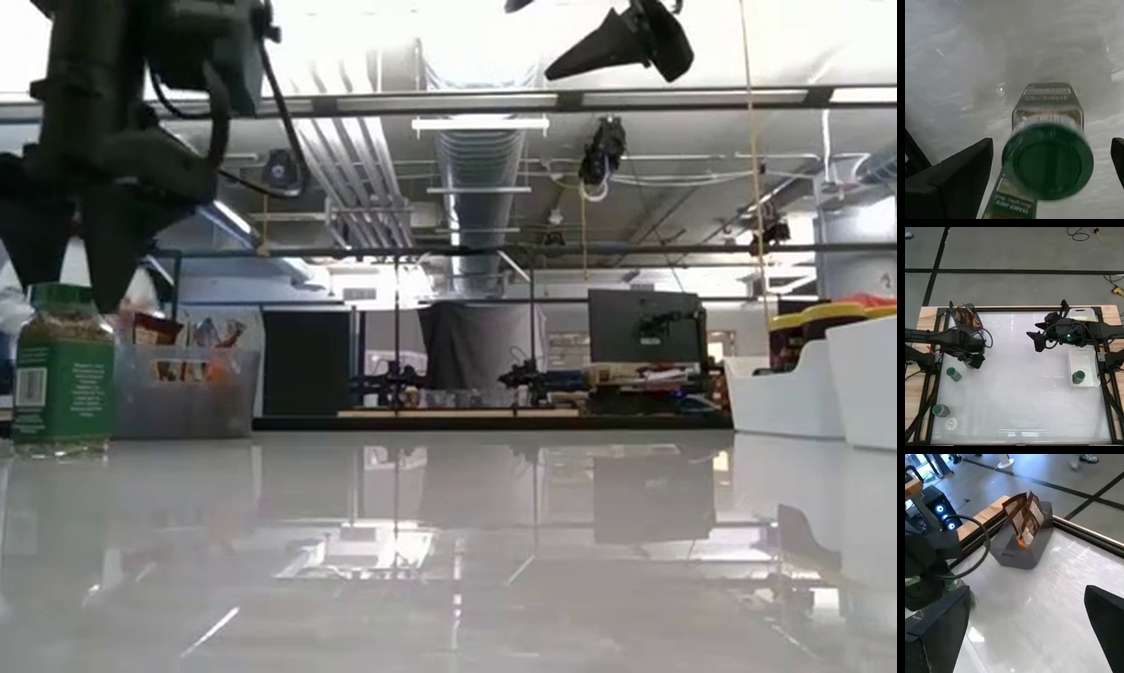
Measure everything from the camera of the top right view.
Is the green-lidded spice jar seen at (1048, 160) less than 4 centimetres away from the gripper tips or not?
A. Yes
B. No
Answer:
A
